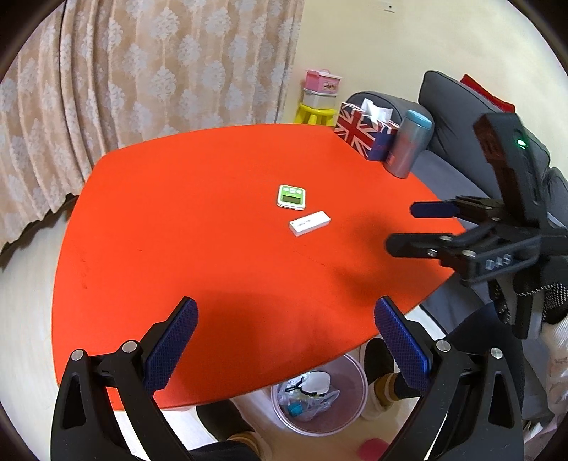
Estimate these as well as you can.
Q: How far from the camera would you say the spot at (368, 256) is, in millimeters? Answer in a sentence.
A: The camera is 276 mm from the spot at (368, 256).
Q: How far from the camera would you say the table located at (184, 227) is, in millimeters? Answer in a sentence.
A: The camera is 258 mm from the table located at (184, 227).
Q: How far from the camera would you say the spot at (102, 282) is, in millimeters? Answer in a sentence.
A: The camera is 185 mm from the spot at (102, 282).
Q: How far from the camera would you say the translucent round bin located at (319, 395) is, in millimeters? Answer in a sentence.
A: The camera is 457 mm from the translucent round bin located at (319, 395).
